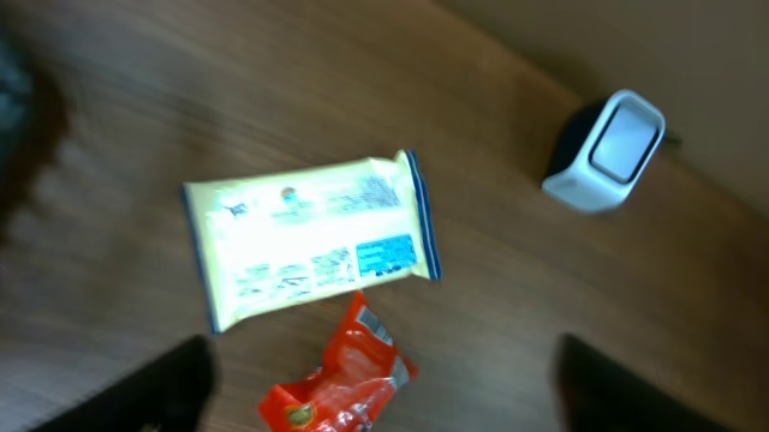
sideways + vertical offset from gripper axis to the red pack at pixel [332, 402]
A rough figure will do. Left 5 cm, down 22 cm
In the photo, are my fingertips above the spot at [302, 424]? Yes
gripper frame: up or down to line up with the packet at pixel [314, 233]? Down
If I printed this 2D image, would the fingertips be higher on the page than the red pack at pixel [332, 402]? Yes
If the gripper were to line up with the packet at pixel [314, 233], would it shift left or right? Left
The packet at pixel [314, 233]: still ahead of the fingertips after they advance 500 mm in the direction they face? No
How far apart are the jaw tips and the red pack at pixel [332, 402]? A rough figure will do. 27 cm
